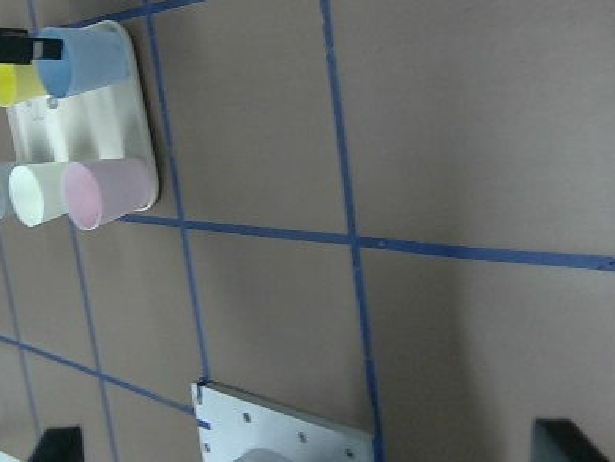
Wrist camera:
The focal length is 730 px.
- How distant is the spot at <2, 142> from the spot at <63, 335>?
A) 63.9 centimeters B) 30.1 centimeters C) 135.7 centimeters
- B)
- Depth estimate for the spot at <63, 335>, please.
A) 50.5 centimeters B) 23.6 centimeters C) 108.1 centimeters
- C)
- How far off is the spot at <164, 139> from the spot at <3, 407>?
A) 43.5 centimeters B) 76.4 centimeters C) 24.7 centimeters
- B)
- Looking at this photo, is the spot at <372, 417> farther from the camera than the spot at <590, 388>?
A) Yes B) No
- A)
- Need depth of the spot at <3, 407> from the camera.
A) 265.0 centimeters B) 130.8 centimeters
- B)
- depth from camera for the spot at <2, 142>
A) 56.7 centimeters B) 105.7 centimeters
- B)
